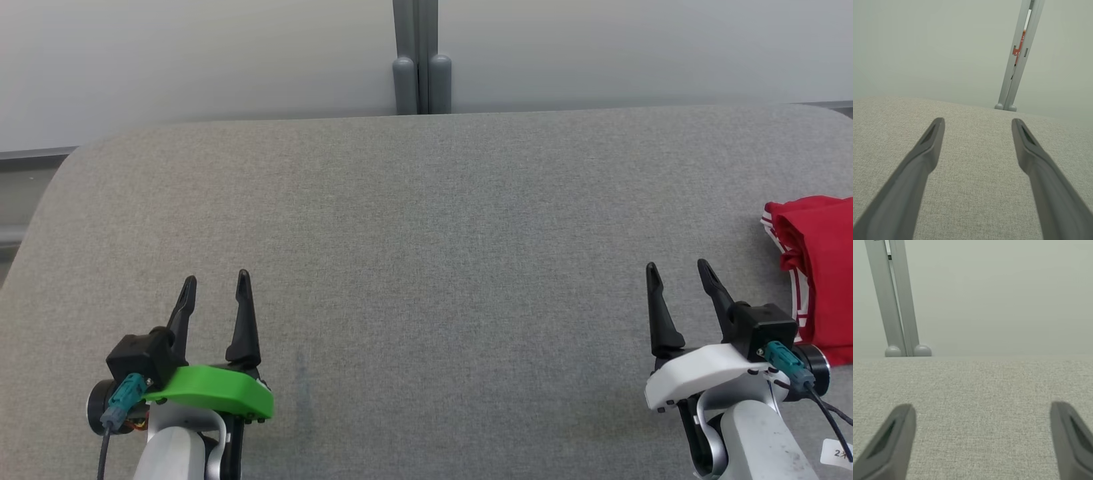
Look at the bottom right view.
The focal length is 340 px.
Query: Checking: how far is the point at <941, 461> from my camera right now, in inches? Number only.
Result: 9.9
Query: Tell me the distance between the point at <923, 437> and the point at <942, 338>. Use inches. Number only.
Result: 19.6
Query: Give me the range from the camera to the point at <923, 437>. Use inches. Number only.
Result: 10.9
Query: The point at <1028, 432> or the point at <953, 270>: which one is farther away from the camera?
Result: point at <953, 270>
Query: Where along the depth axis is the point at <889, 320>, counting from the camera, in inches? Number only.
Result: 29.4
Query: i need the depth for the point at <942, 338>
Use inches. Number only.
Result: 30.0
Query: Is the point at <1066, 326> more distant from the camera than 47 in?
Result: nope
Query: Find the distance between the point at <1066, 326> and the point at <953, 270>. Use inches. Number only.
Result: 10.4
